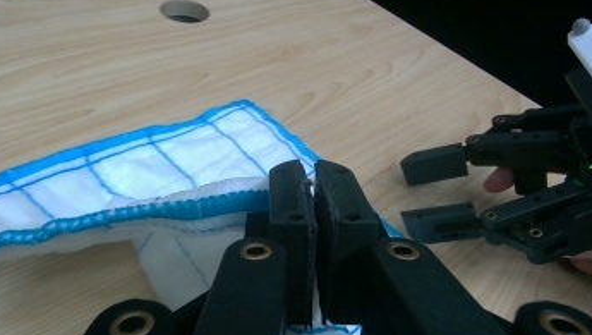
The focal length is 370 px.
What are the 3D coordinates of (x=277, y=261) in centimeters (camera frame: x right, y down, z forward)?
(-0.4, 1.7, 6.8)

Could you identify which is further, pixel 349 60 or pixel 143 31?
pixel 349 60

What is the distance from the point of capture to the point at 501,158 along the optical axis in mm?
242

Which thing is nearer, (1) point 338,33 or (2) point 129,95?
(2) point 129,95

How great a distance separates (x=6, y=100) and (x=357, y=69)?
0.971 ft

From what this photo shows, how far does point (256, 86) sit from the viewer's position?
319 mm

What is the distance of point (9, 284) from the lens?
167 millimetres

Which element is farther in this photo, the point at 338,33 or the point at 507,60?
the point at 507,60

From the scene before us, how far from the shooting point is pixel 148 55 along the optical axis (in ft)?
1.031

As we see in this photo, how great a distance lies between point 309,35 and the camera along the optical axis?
0.403 meters

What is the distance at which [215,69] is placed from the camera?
323 millimetres

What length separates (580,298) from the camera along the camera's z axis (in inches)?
9.60

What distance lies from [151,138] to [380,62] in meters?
0.254

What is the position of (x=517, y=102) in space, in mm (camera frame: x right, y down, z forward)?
(231, -68, 405)

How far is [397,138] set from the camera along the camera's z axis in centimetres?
31.5

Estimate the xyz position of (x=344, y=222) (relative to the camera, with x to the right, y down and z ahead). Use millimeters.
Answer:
(10, 11, 78)

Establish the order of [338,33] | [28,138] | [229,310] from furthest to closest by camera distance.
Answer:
[338,33], [28,138], [229,310]

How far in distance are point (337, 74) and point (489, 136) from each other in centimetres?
16.0

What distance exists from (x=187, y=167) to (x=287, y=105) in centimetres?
11.0

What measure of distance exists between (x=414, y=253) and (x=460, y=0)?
0.616m

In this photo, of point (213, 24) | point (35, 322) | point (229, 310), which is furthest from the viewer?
point (213, 24)

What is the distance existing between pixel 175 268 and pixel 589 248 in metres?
0.202

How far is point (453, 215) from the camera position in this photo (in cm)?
21.1
